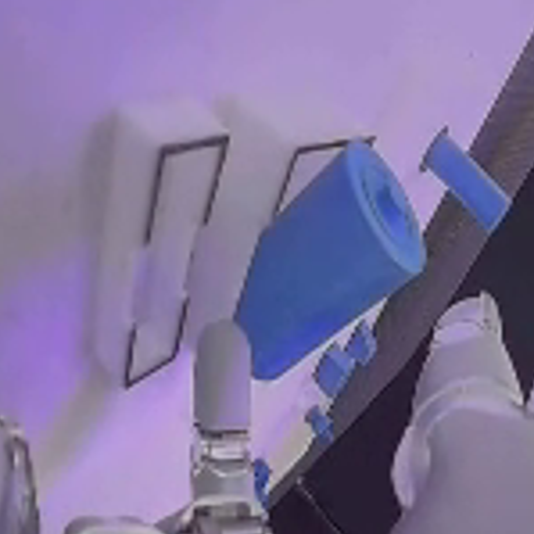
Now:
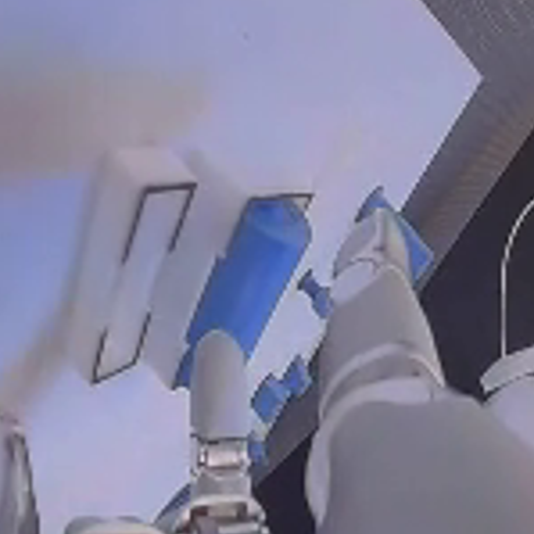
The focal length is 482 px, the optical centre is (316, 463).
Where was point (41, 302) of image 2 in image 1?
[54, 300]
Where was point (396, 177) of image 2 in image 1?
[462, 115]
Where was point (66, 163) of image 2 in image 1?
[60, 131]
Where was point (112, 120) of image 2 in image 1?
[114, 70]
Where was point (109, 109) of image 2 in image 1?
[108, 57]
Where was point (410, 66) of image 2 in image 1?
out of view
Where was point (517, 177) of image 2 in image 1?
out of view
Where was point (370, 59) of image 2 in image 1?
out of view
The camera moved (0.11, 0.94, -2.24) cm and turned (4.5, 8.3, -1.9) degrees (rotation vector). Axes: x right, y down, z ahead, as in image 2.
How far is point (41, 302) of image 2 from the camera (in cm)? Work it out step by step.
Match in image 1: (54, 300)
Lens distortion: too large to triangulate
Depth ≈ 10.9 cm
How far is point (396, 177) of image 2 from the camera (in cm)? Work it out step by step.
Match in image 1: (462, 115)
Lens distortion: too large to triangulate
Depth ≈ 27.2 cm
